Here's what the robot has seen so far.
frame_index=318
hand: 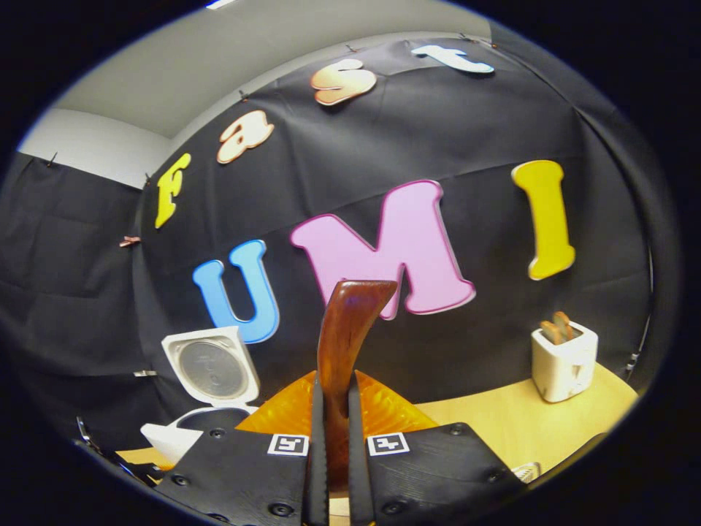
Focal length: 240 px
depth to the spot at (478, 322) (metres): 0.442
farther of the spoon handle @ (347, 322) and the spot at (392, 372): spot at (392, 372)
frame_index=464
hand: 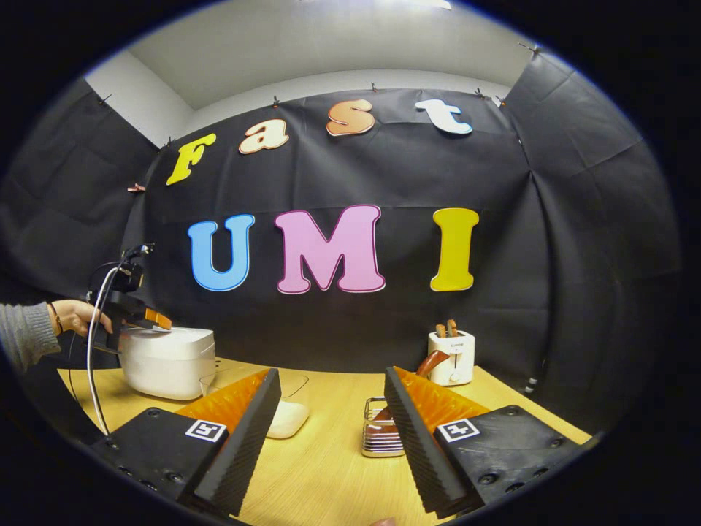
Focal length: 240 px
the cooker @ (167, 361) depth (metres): 0.347
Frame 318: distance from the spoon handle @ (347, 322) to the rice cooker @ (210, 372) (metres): 0.522
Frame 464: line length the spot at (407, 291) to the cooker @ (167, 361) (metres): 0.700
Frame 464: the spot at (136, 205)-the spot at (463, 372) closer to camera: spot at (463, 372)
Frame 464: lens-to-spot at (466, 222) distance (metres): 0.712
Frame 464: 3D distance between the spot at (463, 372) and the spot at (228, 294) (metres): 0.817
